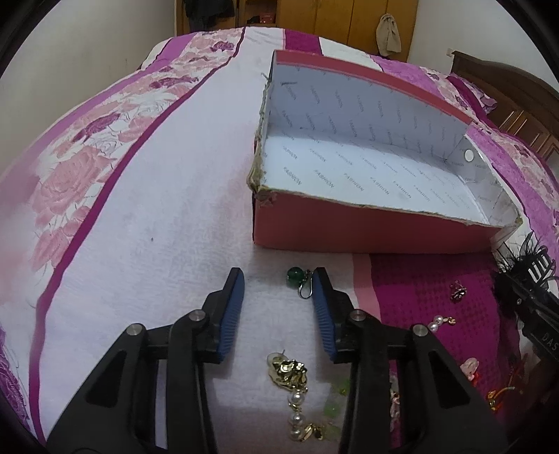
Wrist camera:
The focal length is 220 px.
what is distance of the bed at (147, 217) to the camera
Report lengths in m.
0.127 m

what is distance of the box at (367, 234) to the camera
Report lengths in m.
0.108 m

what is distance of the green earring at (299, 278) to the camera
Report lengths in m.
0.111 m

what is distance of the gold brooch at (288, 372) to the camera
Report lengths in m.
0.076 m

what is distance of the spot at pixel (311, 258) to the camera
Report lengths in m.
0.121 m

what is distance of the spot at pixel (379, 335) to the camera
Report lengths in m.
0.064 m

